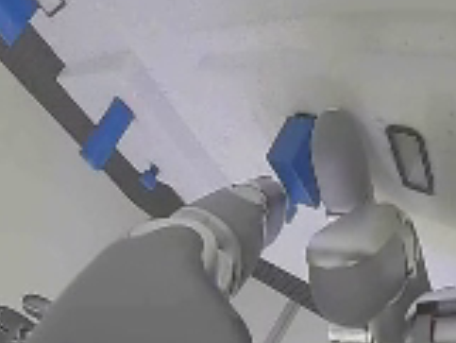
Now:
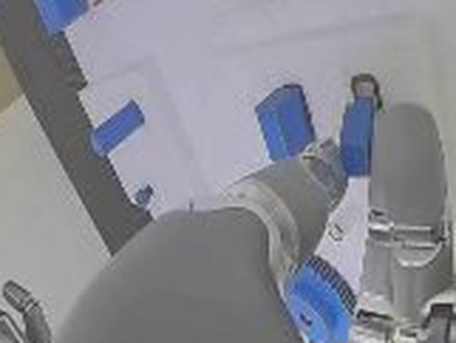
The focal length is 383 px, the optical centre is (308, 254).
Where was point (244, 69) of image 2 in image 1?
[243, 84]
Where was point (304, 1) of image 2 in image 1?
[314, 30]
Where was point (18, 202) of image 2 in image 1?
[21, 154]
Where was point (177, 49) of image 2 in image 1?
[156, 51]
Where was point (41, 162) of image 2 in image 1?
[36, 107]
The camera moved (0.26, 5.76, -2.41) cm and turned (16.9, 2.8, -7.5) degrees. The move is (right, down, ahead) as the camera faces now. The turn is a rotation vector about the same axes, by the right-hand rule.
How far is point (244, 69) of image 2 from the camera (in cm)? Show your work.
In image 1: (243, 84)
Lens distortion: too large to triangulate
Depth: about 17.2 cm
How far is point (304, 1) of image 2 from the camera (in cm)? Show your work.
In image 1: (314, 30)
Lens distortion: too large to triangulate
Depth: about 13.1 cm
